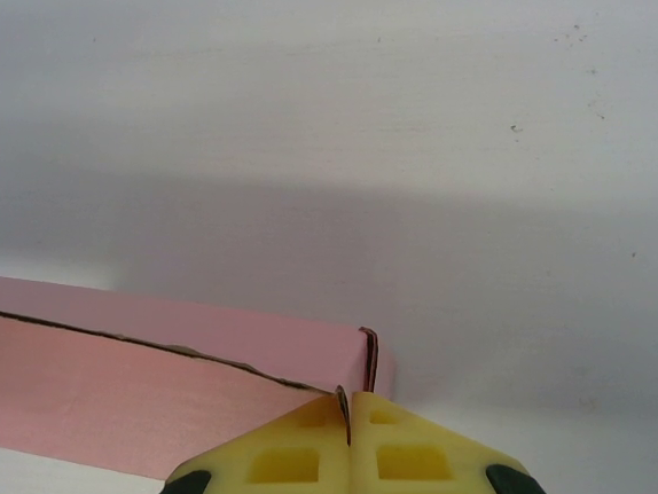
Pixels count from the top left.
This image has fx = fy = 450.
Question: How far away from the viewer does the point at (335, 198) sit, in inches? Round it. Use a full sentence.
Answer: Relative to the camera, the point at (335, 198) sits at a depth of 9 inches.

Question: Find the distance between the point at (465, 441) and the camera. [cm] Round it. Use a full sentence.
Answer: Measured from the camera, the point at (465, 441) is 7 centimetres away.

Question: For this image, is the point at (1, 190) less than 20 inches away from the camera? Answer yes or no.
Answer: yes

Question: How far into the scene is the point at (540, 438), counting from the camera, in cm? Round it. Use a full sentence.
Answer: Along the camera's viewing axis, the point at (540, 438) is 18 centimetres out.

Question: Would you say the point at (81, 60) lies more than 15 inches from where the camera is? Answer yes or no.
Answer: no

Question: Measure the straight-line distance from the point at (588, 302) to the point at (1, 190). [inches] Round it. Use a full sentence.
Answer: The 3D distance between the point at (588, 302) and the point at (1, 190) comes to 13 inches.

